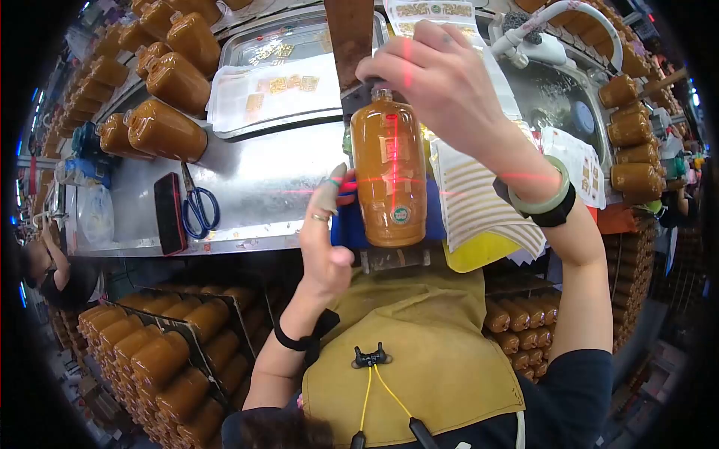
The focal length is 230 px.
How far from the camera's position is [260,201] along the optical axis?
1.181 ft

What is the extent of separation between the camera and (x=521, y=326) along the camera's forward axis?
0.619 metres

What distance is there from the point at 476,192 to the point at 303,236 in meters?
0.278

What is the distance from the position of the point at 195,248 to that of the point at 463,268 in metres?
0.498

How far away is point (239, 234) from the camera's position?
356 millimetres

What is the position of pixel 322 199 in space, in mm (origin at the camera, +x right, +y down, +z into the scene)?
(-47, -19, 242)

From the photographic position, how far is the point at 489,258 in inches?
14.02

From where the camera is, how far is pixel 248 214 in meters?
0.359

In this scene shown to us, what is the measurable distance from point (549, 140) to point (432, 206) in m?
0.324

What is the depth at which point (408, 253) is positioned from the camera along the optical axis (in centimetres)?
34.9

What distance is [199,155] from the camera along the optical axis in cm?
34.7

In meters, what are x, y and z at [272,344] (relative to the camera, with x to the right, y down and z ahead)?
(-0.145, 0.195, 0.293)

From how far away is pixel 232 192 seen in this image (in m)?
0.358

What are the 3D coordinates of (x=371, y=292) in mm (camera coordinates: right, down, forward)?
(9, 135, 398)

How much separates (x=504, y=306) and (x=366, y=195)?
0.800 metres

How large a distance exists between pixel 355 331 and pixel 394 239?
12.5cm

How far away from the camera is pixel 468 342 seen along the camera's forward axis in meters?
0.219
